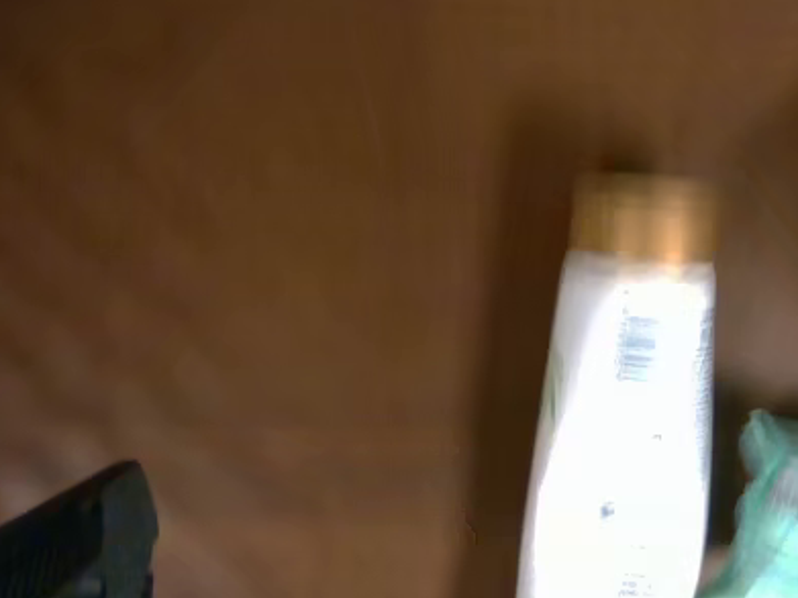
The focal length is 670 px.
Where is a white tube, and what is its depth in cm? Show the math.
Position in the image: (621, 450)
Edge pixels: (545, 397), (709, 417)
Span in the image = sqrt((709 - 545)^2 + (417 - 397)^2) = 165 px
Actual span: about 5.4 cm
Distance from the camera = focal length * actual span / span in the image = 670 * 5.4 / 165 = 21.9 cm
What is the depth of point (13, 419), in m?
0.244
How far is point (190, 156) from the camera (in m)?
0.242
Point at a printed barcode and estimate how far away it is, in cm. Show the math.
Position in the image: (635, 360)
Edge pixels: (633, 380), (641, 317)
Span in the image = sqrt((641 - 633)^2 + (380 - 317)^2) = 64 px
Actual span: about 2.0 cm
Distance from the camera = focal length * actual span / span in the image = 670 * 2.0 / 64 = 20.9 cm
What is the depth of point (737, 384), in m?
0.252
